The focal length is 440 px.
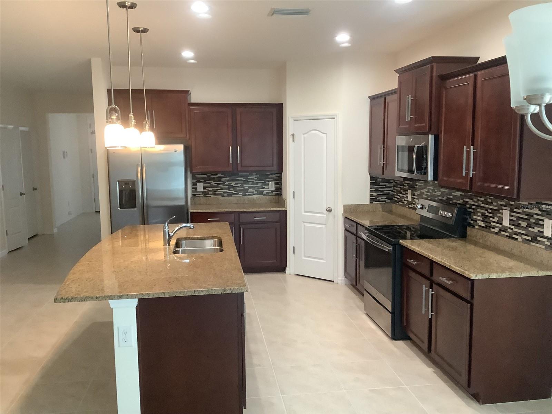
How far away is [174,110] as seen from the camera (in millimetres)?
5363

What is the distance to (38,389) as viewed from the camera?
296 cm

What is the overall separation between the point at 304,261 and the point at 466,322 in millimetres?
2877

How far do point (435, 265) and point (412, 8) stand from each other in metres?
1.97

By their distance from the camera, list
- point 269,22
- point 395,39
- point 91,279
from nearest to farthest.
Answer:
point 91,279 → point 269,22 → point 395,39

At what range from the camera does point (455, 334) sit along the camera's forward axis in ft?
9.12

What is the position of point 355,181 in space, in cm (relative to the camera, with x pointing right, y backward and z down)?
(92, -509, -30)

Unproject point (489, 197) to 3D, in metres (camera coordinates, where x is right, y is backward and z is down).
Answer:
(1.64, -3.36, -0.07)

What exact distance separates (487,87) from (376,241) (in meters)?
1.56

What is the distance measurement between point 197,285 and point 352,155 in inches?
126

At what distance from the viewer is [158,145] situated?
16.6 ft

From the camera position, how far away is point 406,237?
3.60 metres

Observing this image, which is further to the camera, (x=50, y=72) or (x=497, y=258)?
(x=50, y=72)

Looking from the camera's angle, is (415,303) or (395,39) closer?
(415,303)

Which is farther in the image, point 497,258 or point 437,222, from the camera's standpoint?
point 437,222

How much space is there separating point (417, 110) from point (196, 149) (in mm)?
2888

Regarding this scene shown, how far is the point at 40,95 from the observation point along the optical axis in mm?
7797

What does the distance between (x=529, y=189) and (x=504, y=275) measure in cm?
53

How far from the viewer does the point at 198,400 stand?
2410mm

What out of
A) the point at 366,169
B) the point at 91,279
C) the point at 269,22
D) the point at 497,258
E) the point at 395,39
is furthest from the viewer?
the point at 366,169

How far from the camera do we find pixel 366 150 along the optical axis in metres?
5.09

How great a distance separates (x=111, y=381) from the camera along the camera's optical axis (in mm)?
3062

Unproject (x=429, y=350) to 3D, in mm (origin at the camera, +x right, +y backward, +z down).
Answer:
(1104, -3148, 1037)
